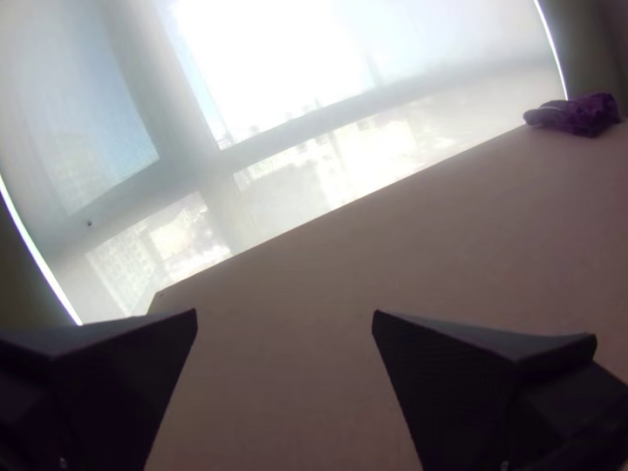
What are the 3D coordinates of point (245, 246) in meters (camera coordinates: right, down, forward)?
(-0.160, 0.026, 0.694)

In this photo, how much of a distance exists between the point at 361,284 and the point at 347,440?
0.168 meters

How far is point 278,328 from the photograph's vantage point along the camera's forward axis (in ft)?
0.952

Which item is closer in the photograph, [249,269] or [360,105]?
[249,269]

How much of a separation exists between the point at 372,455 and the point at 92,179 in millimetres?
733

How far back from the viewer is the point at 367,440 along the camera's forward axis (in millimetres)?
156

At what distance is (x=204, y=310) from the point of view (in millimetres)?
368

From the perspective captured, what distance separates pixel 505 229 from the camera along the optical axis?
0.284 metres

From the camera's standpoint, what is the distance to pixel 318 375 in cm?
22.1

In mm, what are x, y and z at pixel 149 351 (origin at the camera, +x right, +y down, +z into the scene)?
(-44, 32, 69)

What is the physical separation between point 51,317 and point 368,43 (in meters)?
1.163

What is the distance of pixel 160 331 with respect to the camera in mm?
76

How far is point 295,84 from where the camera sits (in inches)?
24.11

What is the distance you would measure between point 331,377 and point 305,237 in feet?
0.875

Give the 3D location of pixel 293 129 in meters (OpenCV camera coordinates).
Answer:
(-0.042, -0.237, 0.643)

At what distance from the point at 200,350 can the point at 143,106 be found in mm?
537

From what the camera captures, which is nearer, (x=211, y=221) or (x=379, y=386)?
(x=379, y=386)

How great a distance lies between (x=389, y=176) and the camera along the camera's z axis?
729 mm

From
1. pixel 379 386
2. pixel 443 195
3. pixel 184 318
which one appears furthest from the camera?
pixel 443 195

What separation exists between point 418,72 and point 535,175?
0.460 metres

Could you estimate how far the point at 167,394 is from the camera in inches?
3.03

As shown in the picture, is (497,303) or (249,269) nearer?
(497,303)

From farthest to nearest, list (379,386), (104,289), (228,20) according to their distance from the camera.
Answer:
(104,289), (228,20), (379,386)
